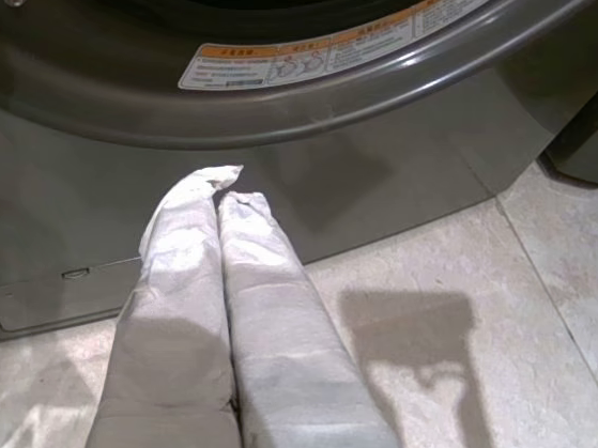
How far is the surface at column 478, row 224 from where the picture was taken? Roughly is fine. 891 millimetres
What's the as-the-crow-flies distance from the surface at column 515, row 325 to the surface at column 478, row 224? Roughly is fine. 129 millimetres
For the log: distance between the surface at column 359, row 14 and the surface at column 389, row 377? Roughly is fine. 413 millimetres
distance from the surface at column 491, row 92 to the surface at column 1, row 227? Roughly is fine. 420 millimetres
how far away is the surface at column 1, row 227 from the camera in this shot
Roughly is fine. 492 millimetres
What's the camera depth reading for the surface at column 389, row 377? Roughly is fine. 773 millimetres
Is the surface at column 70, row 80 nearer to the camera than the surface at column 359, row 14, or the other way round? The surface at column 70, row 80
